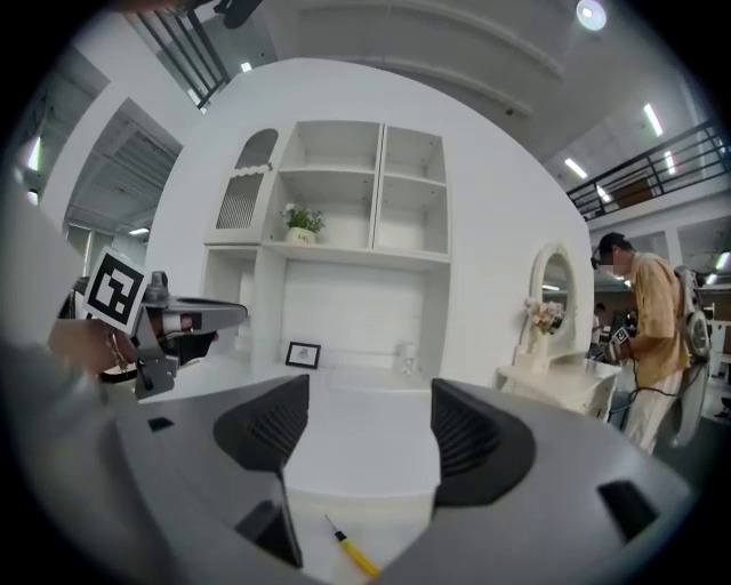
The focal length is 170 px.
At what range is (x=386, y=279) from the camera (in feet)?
2.663

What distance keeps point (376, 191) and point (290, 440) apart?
67.3 centimetres

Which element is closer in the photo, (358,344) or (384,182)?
(384,182)

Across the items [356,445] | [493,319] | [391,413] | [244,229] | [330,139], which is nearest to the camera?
[356,445]

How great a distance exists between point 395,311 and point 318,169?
0.694 m

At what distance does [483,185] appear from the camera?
85.3 cm

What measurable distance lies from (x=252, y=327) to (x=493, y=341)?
3.869ft

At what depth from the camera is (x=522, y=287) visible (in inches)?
33.57

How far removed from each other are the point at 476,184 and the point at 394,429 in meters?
1.283

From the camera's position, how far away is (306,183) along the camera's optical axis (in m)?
0.645

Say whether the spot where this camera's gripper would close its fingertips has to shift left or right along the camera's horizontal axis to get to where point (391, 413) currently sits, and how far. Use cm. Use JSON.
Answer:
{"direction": "right", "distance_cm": 8.0}

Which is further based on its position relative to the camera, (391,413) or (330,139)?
(330,139)

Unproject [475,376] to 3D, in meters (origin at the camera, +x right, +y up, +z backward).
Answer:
(0.616, -0.472, -0.827)

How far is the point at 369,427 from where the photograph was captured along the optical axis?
1.280 feet

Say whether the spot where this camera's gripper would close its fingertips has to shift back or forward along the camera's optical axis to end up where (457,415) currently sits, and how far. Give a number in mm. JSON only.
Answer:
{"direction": "back", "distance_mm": 47}

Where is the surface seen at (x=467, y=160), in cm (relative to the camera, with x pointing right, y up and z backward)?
(65.0, 85.9, -85.5)

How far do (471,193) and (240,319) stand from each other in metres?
1.194

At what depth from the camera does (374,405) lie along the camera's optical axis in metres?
0.498

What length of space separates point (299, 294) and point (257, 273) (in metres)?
0.264

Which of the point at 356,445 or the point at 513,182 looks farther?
the point at 513,182

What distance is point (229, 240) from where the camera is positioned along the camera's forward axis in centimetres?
53.1

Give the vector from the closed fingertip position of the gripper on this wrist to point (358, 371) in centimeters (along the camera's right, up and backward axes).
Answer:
(-3.3, -29.5, -61.4)

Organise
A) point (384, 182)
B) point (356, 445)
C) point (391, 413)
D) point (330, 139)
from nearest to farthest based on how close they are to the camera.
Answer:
point (356, 445) → point (391, 413) → point (384, 182) → point (330, 139)

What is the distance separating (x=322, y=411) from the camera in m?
0.436

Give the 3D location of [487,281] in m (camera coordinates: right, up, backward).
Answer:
(0.662, 0.064, -0.838)

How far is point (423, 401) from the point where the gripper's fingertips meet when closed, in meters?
0.570

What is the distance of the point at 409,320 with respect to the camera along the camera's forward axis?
81.2cm
